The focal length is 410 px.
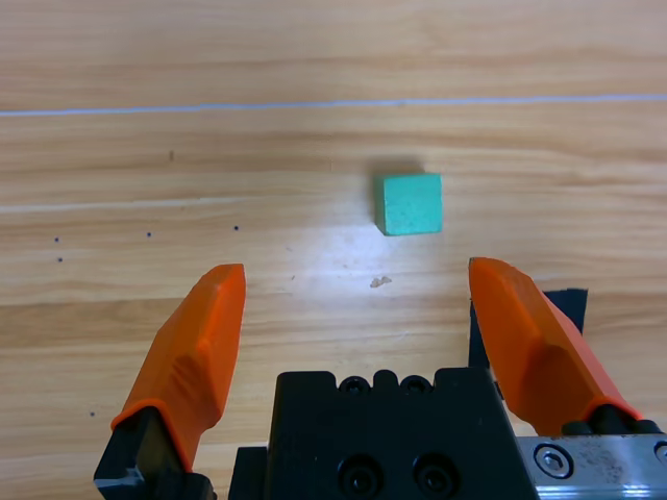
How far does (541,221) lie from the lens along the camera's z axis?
1.085 feet

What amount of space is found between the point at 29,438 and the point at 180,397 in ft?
1.208

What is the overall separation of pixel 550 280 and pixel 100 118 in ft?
1.228

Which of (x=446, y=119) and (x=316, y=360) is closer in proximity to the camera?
(x=446, y=119)

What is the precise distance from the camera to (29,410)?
34.2cm

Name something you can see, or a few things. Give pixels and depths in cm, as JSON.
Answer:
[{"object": "green cube", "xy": [409, 203], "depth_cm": 27.9}]

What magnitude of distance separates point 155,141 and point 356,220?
160 millimetres

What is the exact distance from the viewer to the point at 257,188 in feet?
1.020

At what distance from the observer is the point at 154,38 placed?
0.282m

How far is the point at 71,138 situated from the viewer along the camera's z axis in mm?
294

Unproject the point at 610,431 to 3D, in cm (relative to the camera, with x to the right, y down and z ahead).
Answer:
(5.1, 3.3, 7.5)

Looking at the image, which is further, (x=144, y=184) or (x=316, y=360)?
(x=316, y=360)

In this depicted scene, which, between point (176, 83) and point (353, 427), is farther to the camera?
point (176, 83)

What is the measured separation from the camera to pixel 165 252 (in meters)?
0.318

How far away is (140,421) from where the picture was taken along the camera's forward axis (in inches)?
3.01

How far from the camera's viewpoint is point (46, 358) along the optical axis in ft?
1.091

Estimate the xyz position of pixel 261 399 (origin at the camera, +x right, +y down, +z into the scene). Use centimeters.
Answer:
(-6.2, 12.6, 35.3)

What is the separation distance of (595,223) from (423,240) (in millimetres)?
144
